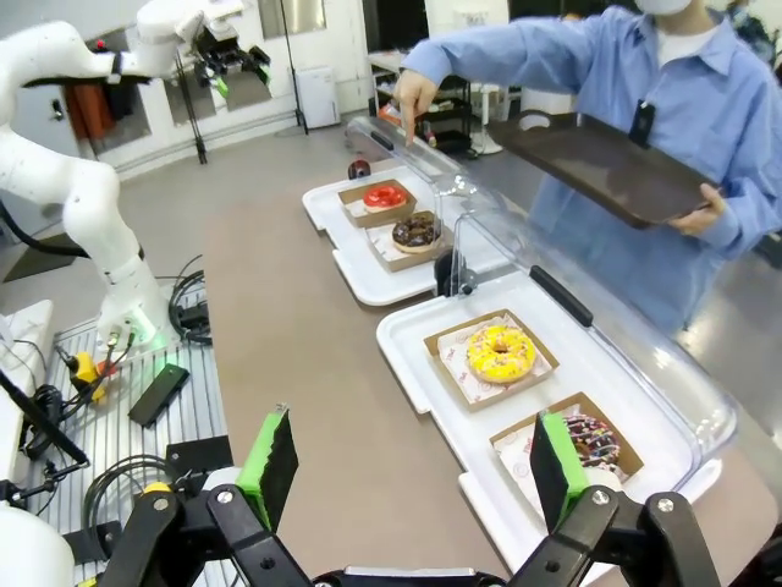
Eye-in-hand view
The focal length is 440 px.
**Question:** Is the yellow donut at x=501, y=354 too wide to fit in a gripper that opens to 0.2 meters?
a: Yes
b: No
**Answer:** b

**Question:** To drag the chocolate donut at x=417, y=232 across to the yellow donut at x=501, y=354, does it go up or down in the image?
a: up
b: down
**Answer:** b

